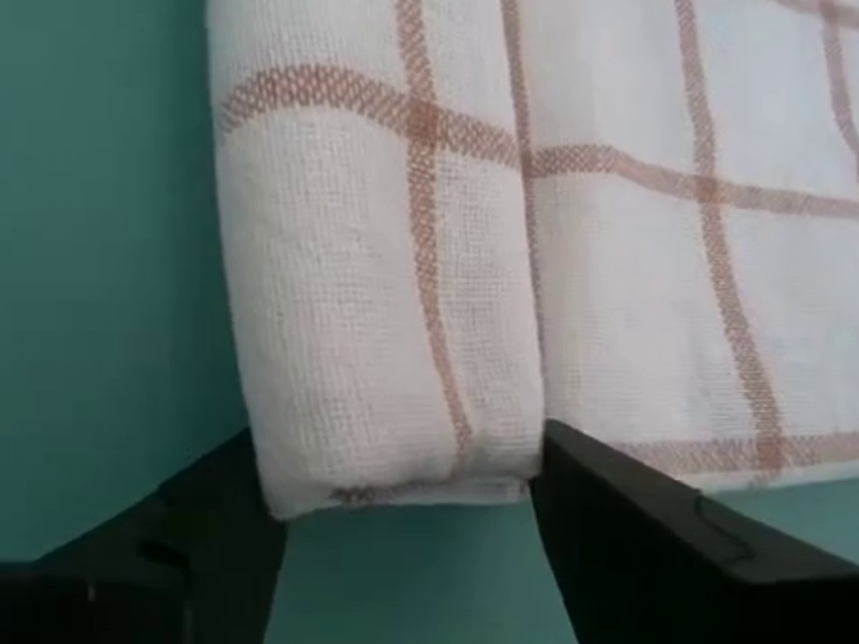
sideways alignment to the cloth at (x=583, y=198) (millimeters) ... right 41
TCP vertical move in camera frame for the cloth ... up
the cloth depth value (millimeters) ... 133
